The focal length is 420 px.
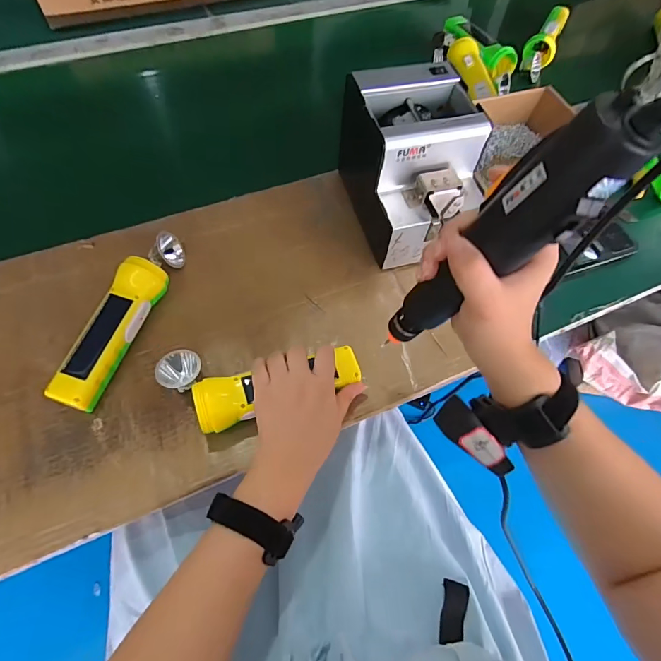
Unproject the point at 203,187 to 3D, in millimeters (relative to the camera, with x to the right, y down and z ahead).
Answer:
(-327, -369, 1090)

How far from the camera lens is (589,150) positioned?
0.620ft

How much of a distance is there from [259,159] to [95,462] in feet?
2.935

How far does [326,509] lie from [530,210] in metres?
0.348

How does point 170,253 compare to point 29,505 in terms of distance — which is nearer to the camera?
point 29,505

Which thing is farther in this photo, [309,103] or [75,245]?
[309,103]

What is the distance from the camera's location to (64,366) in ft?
1.342

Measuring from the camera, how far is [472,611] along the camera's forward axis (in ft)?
1.301

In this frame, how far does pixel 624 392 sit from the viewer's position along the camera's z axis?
1.143 metres

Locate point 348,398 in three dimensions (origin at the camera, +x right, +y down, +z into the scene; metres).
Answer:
(0.018, 0.068, 0.419)

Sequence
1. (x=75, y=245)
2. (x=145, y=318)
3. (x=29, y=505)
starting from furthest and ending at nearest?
(x=75, y=245), (x=145, y=318), (x=29, y=505)

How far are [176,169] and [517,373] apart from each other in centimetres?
100.6

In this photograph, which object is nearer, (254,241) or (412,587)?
(412,587)

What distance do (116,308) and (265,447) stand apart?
0.215 m

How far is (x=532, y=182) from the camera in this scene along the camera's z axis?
0.214 meters

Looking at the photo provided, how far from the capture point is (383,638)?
37.2cm

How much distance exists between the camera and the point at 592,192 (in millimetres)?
196

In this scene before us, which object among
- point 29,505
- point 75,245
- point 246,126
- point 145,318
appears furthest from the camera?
point 246,126

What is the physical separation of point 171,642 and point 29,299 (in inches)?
15.06

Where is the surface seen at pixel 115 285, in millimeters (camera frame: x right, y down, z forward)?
(-229, -48, 449)

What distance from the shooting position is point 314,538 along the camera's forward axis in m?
0.423

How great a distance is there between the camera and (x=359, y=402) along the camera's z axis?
1.451ft

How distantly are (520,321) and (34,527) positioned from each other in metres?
0.436
